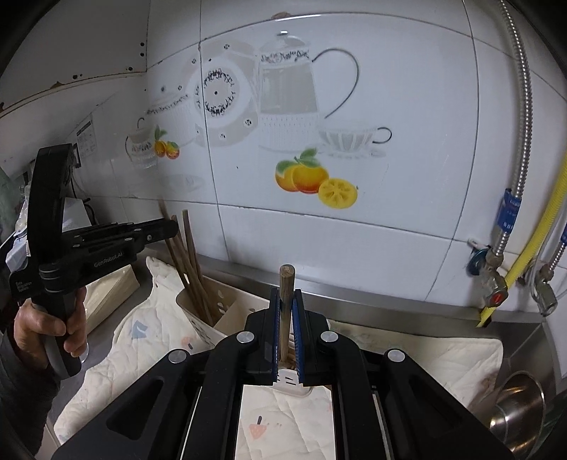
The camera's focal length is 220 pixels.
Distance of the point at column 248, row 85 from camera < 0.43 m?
yes
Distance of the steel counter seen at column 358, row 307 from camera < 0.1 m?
no
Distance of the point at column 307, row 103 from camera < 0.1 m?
no
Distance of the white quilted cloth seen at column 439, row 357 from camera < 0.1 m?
no
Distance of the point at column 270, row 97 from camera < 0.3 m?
yes
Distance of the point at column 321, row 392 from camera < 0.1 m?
no
